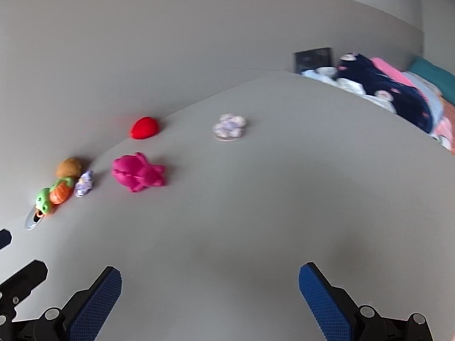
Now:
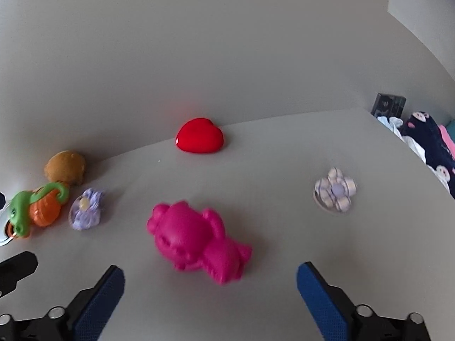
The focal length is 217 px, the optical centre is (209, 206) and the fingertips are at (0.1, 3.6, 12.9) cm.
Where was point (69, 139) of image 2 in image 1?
[68, 151]
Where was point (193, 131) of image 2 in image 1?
[140, 126]
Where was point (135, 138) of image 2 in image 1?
[108, 141]
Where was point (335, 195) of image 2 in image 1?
[227, 129]
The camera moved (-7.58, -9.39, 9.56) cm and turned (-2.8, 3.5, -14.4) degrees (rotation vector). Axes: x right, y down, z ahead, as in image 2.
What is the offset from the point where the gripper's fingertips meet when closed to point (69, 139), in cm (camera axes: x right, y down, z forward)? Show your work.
Match in image 1: (68, 151)
Lens distortion: too large to triangulate
Depth by eye ≈ 18.1 cm
Right of the camera ≈ -14.4 cm
Down from the camera ≈ -6.8 cm
From the fingertips = (right, down, depth) - fingertips = (-14.4, -6.8, 18.1) - (0.1, 3.6, 12.9) = (-14.5, -10.4, 5.2) cm
If I closed now, would that point be between the fingertips? no
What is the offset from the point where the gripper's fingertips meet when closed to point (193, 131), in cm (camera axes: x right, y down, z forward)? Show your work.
Match in image 1: (140, 126)
Lens distortion: too large to triangulate
Depth by eye ≈ 20.3 cm
Right of the camera ≈ -1.6 cm
Down from the camera ≈ -7.3 cm
From the fingertips = (right, down, depth) - fingertips = (-1.6, -7.3, 20.3) - (0.1, 3.6, 12.9) = (-1.7, -10.9, 7.4) cm
If I closed now, would that point be between the fingertips? no
